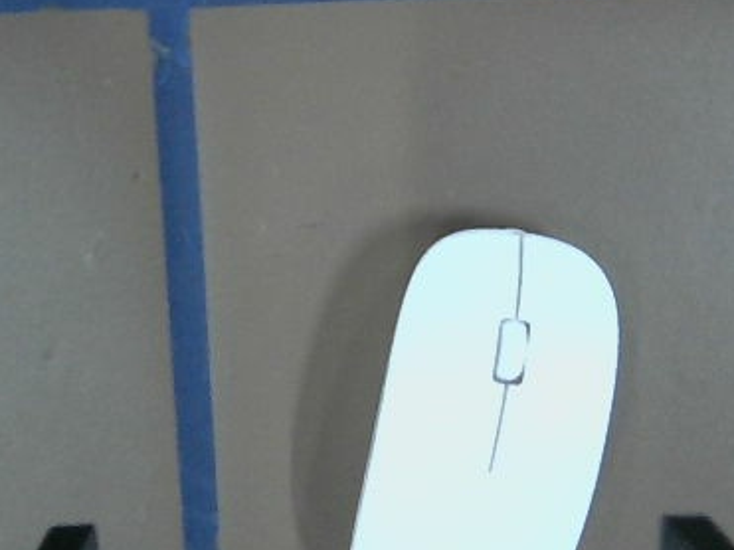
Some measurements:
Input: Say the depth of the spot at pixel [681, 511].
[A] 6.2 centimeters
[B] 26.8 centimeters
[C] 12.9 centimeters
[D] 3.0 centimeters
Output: B
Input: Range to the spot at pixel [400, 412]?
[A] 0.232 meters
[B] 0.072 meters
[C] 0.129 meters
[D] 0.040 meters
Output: A
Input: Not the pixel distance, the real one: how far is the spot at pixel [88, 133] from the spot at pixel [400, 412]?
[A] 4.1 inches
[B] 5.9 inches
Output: A
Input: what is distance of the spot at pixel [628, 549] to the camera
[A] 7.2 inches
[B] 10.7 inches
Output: B
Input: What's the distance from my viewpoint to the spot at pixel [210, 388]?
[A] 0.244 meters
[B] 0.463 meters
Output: A
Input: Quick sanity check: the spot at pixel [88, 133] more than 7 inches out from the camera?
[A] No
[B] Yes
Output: B
